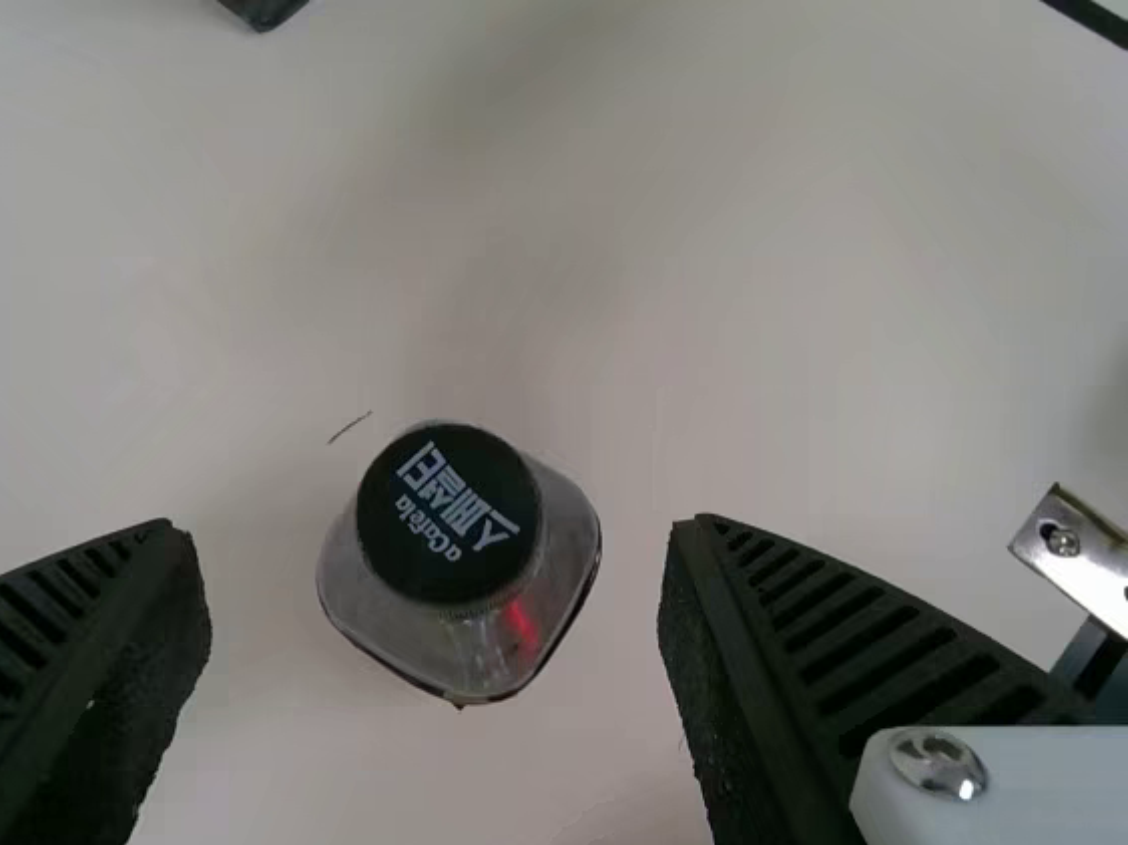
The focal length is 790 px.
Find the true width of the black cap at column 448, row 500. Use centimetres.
That'd be about 3.5 centimetres.
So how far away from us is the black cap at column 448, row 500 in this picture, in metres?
Its depth is about 0.152 metres.
